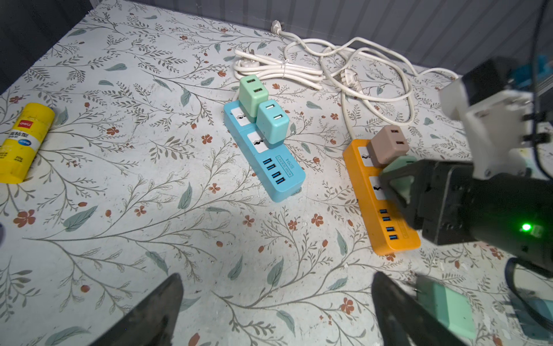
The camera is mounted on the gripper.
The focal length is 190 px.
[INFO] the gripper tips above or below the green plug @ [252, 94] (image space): Below.
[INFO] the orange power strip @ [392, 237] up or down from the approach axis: Down.
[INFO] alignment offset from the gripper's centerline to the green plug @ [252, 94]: 2.8 cm to the left, 6.0 cm up.
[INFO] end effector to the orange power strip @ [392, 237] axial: 11.9 cm.
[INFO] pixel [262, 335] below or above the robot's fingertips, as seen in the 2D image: Below.
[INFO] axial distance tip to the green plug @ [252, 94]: 20.5 cm.
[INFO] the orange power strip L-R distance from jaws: 14.6 cm to the right.
